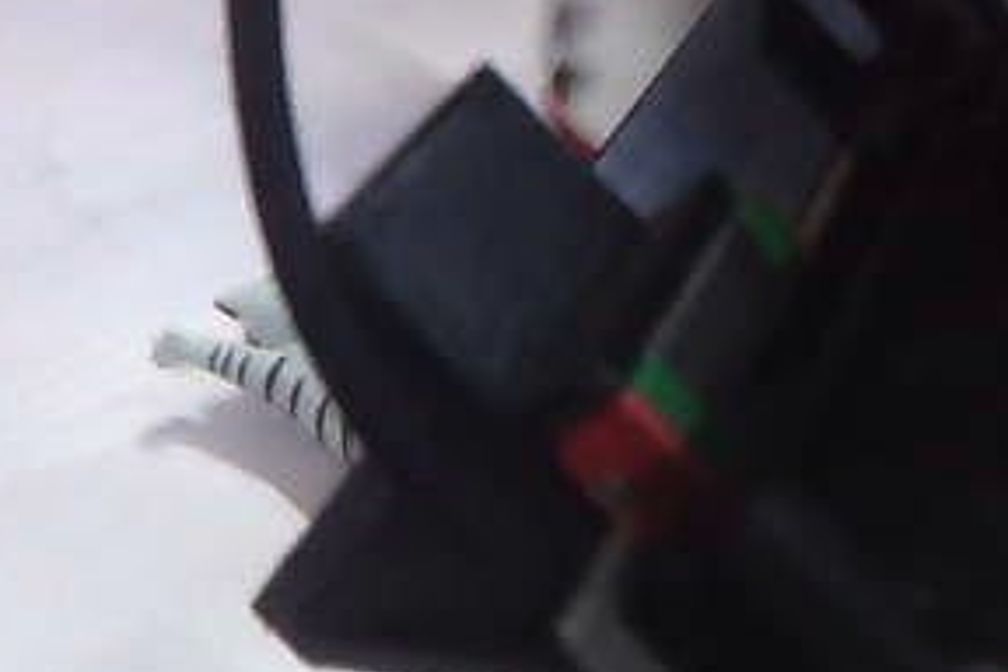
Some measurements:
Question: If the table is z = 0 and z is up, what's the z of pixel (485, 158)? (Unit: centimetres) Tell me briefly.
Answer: It's 10.6 cm up.

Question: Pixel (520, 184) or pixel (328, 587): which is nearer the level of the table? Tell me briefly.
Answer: It's pixel (328, 587).

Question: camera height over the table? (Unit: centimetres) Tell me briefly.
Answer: The camera is at 17.2 cm.

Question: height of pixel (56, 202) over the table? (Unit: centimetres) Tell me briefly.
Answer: Its height is 0.0 cm.

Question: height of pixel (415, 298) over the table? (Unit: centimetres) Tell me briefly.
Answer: Its height is 10.3 cm.

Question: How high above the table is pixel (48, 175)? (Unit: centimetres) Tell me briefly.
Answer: Its height is 0.0 cm.

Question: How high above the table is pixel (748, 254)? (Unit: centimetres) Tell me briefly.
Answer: Its height is 10.3 cm.

